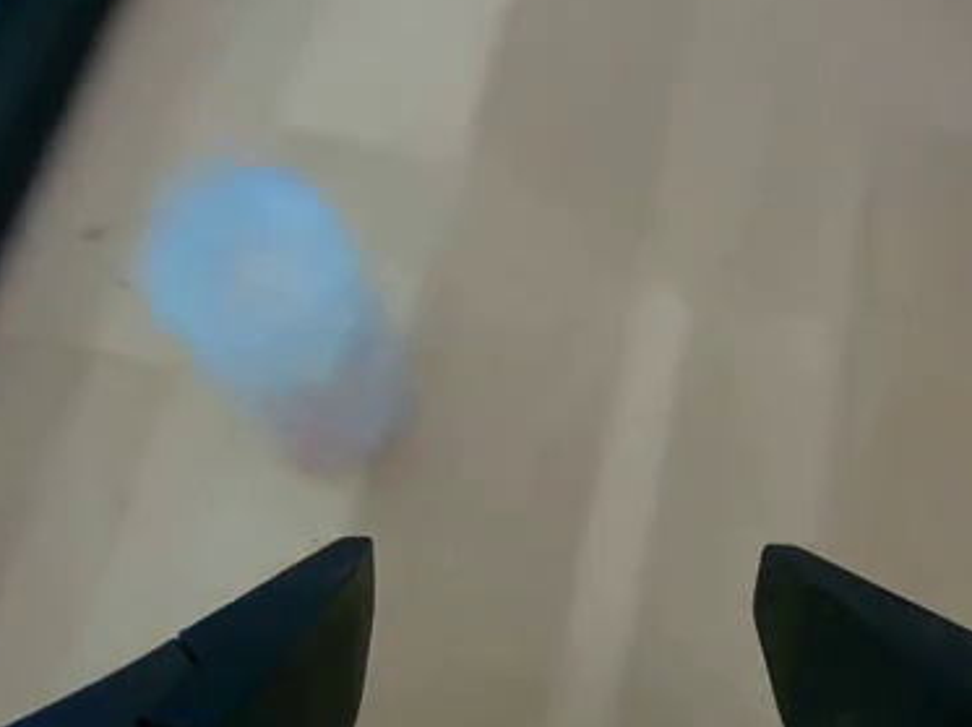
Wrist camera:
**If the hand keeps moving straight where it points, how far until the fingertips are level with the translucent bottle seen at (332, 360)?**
Around 8.3cm.

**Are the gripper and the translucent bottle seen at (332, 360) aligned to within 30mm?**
No.

